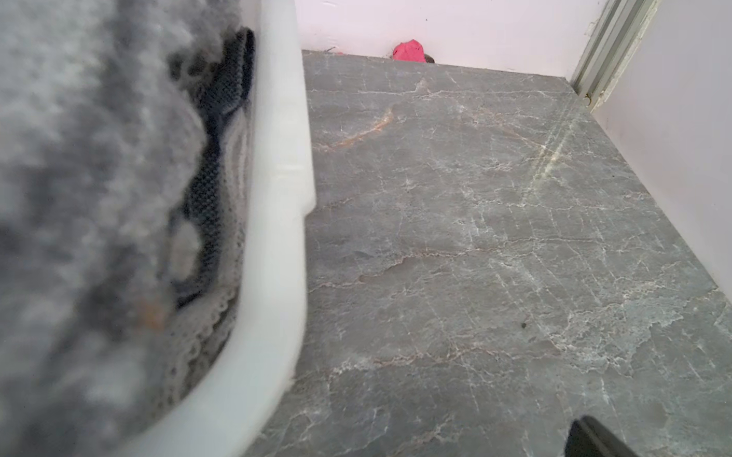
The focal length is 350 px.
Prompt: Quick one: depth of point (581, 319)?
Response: 19.7cm

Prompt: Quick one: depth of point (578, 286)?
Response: 21.2cm

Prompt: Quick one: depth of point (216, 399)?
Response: 7.1cm

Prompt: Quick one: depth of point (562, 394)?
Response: 16.8cm

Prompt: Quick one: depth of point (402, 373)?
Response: 17.0cm

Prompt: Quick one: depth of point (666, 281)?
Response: 22.0cm

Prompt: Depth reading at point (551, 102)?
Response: 36.2cm

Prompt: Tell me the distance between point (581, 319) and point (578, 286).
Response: 2.3cm

